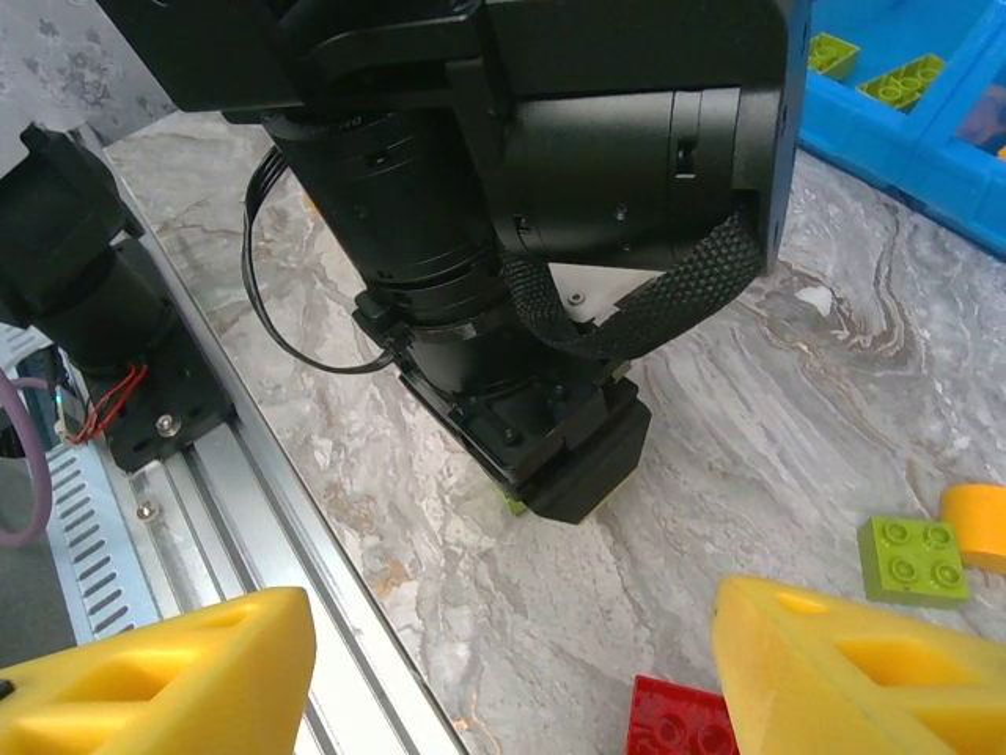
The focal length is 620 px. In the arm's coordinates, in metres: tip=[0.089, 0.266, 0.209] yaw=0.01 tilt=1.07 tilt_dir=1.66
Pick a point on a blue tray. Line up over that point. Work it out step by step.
Blue tray: at (914, 156)
Where the gripper would land: (585, 737)
Offset right in the image: about 0.210 m
Offset up in the image: about 0.269 m
Image right, in the arm's axes = (cos(yaw), sin(yaw)) = (cos(0.01), sin(0.01)) = (1.000, 0.010)
Image up, in the arm's axes = (-sin(yaw), cos(yaw)) = (-0.010, 1.000)
Move = offset right * image right + offset up * image up = 0.210 * (1.000, 0.010) + 0.269 * (-0.010, 1.000) = (0.207, 0.271) m
New position = tip + move = (0.089, 0.266) + (0.207, 0.271) = (0.296, 0.537) m
Distance to move = sqrt(0.207^2 + 0.271^2) = 0.341 m
Lined up already (within 0.02 m)? 0.341 >= 0.02, so no
